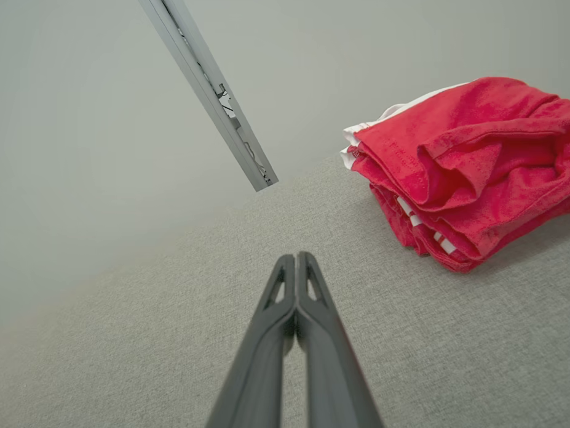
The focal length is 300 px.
> Which of these is closer to the viewer: pixel [189, 349] or pixel [139, 222]?
Pixel [189, 349].
> Compute the norm of the vector from pixel [127, 199] to pixel [189, 349]. Answer in centimetres. No need to be exact. Spell it out.
Sixty-five centimetres.
> If you measured straight from pixel [139, 222] to pixel [297, 110] with a ruler, what would you get? Answer in centimetres. No need to be exact. Spell it out.
Fifty-one centimetres.
> please estimate depth for pixel [297, 110]
Answer in centimetres. No need to be exact. Spell it out.
Seventy-four centimetres.
> So how far away from us is pixel [127, 199] in this picture? Answer in centimetres. No need to be exact. Spell it out.
Eighty centimetres.
> Depth reading at pixel [401, 417]? Answer in centimetres. No need to be exact. Spell it out.
Fifteen centimetres.
> Give the depth of pixel [253, 23] relative to the camera. Answer in centimetres. No need to be exact. Spell it out.
Sixty-five centimetres.
